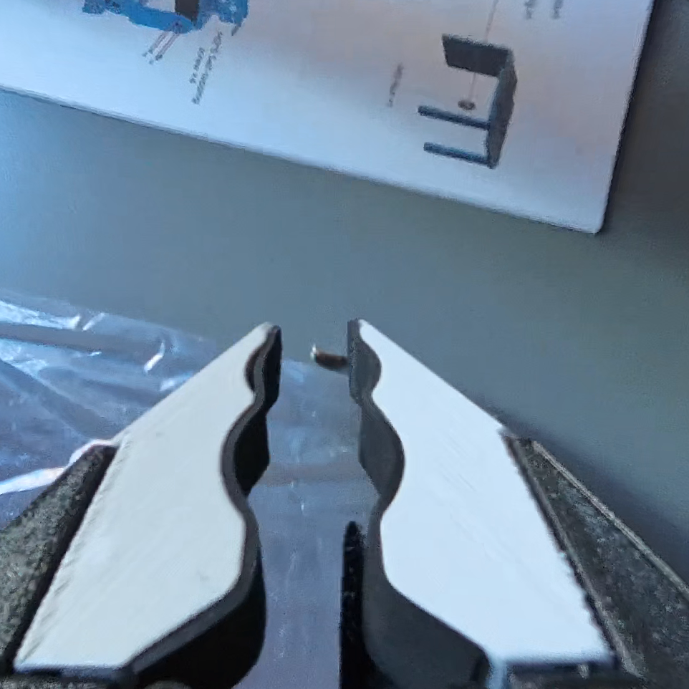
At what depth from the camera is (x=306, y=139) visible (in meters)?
0.186

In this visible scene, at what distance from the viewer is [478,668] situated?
6.2cm

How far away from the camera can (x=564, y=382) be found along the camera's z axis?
171mm

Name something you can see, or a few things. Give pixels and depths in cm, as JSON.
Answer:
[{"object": "grey table", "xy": [601, 330], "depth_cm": 17.5}, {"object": "tiny dark screw", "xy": [323, 355], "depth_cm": 17.1}]

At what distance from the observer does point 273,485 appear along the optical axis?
0.534 ft

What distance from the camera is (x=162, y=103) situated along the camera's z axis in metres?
0.188

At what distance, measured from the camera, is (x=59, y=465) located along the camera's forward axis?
0.532ft

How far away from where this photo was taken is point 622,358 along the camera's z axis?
0.173 meters
